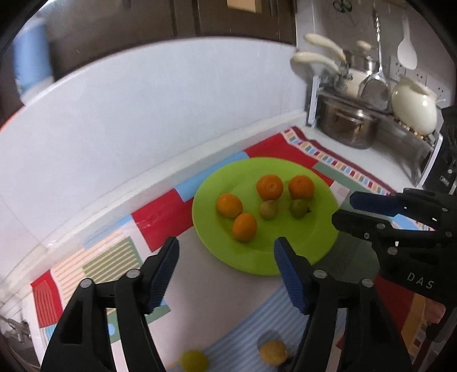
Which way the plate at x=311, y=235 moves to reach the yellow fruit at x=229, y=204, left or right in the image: left.
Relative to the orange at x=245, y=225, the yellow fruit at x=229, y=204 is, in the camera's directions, 1.8 centimetres to the left, 2.2 centimetres up and 2.8 centimetres forward.
